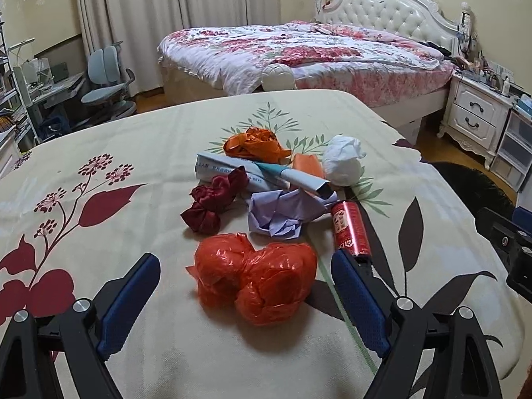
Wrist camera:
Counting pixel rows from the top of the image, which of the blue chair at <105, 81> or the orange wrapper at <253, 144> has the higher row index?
The orange wrapper

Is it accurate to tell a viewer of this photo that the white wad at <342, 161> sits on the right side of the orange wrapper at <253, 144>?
Yes

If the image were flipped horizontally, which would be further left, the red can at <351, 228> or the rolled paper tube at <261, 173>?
The red can

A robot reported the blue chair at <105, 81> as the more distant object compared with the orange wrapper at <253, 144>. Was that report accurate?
Yes

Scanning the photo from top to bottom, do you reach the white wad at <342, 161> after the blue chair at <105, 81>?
Yes

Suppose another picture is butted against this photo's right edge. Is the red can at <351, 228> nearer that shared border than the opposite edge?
Yes

